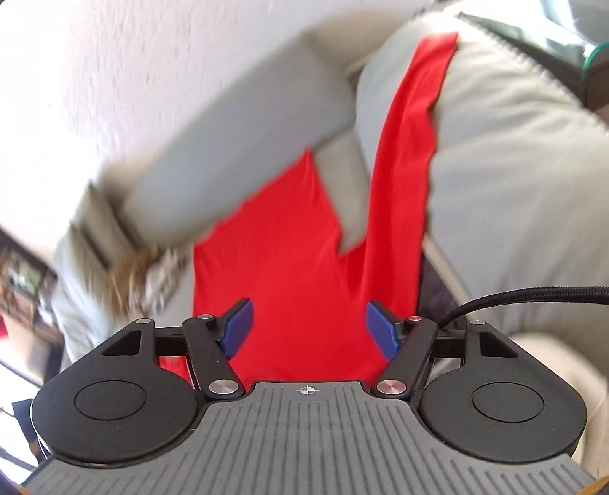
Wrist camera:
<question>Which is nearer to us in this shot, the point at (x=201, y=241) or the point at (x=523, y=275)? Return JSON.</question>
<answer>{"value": "point at (x=523, y=275)"}</answer>
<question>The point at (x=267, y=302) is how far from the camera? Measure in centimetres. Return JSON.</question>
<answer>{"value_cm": 42.9}</answer>
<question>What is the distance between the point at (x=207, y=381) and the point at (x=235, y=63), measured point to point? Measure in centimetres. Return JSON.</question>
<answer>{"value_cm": 76.8}</answer>
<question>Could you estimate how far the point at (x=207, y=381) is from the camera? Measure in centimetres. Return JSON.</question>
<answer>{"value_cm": 6.0}</answer>
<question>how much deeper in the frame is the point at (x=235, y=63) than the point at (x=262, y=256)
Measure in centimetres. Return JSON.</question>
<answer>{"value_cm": 10.1}</answer>
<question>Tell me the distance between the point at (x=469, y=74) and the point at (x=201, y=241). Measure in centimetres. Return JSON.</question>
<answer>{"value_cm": 70.4}</answer>
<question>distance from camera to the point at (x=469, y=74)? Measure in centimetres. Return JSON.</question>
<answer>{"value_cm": 27.8}</answer>
